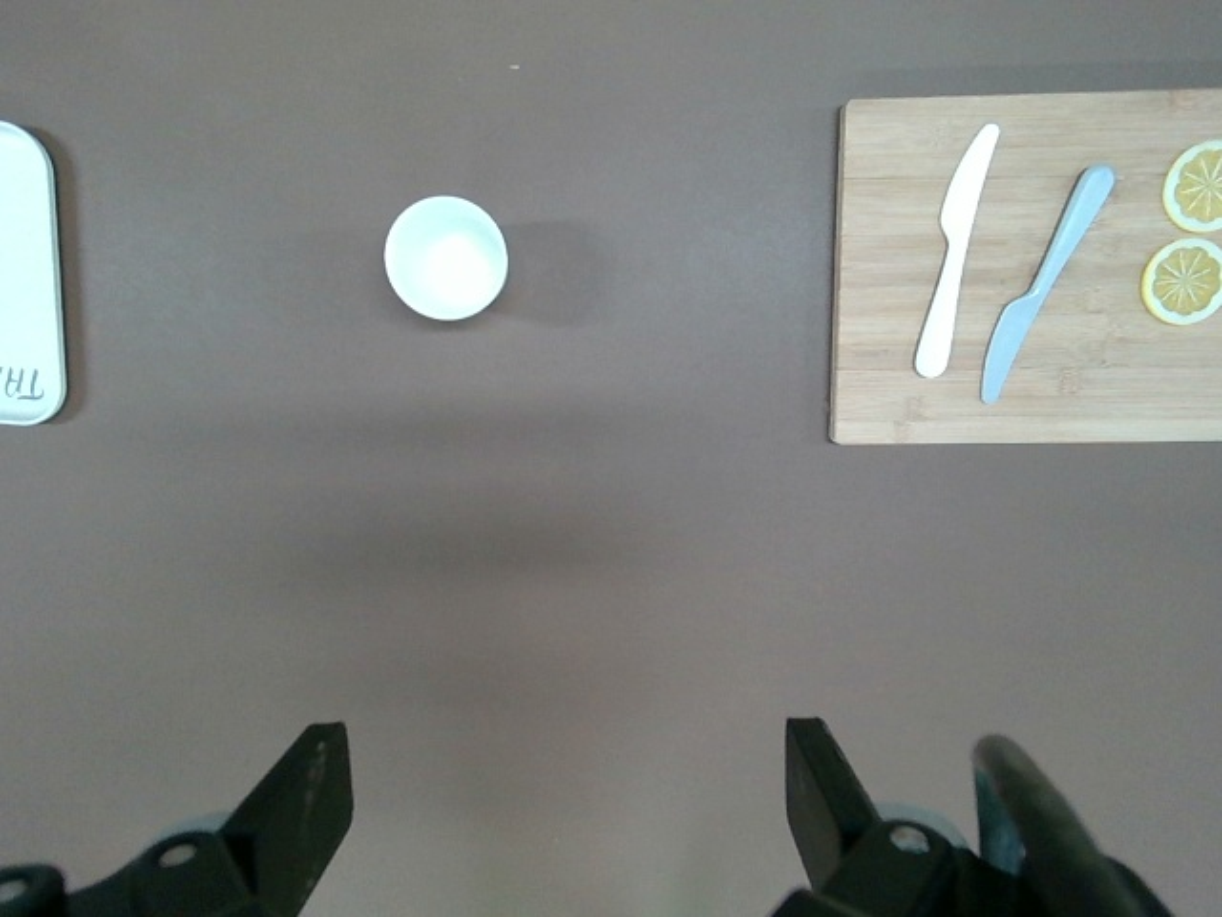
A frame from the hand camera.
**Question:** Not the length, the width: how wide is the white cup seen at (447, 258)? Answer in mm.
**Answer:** 77

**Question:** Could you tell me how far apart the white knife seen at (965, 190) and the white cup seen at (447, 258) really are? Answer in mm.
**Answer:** 360

